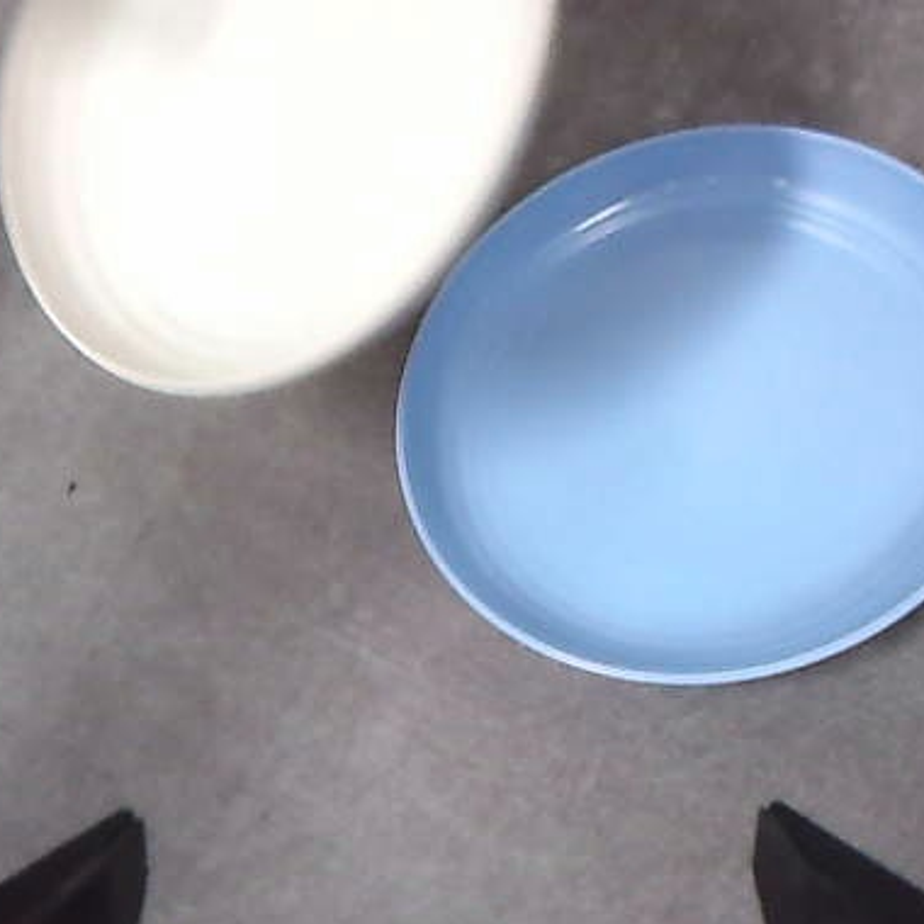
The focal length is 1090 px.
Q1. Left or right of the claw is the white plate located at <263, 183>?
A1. left

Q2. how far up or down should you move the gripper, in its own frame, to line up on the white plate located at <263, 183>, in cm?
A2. 6.3 cm up

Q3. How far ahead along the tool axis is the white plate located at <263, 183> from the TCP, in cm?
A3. about 27.3 cm

